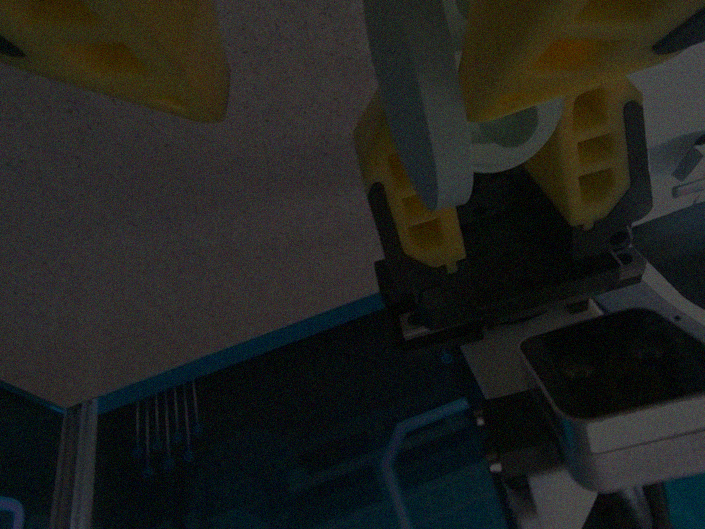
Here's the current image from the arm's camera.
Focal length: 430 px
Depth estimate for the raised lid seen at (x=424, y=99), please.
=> around 0.08 meters
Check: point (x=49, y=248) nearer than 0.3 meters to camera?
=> no
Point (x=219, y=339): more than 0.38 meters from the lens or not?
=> yes
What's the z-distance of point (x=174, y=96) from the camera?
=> around 0.08 meters
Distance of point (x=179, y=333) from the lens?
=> around 0.68 meters
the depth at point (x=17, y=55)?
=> around 0.06 meters
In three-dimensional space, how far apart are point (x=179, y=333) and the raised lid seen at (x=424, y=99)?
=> around 0.67 meters
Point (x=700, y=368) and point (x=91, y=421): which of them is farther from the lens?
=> point (x=91, y=421)
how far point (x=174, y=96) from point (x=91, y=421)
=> around 0.90 meters
